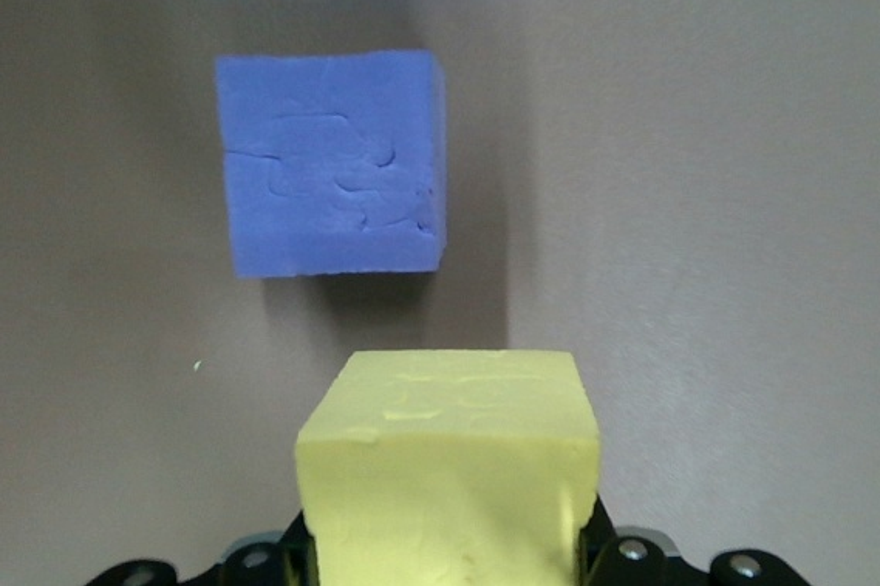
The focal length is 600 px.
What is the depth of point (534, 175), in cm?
22.3
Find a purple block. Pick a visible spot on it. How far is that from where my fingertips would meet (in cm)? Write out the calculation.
Where the fingertips would meet: pixel (458, 490), depth ≈ 16.4 cm
Purple block: pixel (334, 150), depth ≈ 16.5 cm
Ahead = object depth - fingertip depth = 16.5 - 16.4 = 0.1 cm
Right of the fingertips ≈ -3.4 cm
Down from the fingertips ≈ -9.3 cm
Total distance = √(ahead² + right² + down²) = √(0.1² + (-3.4)² + (-9.3)²) = 9.9 cm
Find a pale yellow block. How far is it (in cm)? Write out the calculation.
Pixel: (449, 463)
Edges: (302, 496), (594, 496)
Apparent span = 594 - 302 = 292 px
Real span ≈ 5.8 cm
Depth = focal length · real span / apparent span = 600 · 5.8 / 292 = 11.9 cm
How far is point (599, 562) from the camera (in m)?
0.111
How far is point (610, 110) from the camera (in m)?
0.218
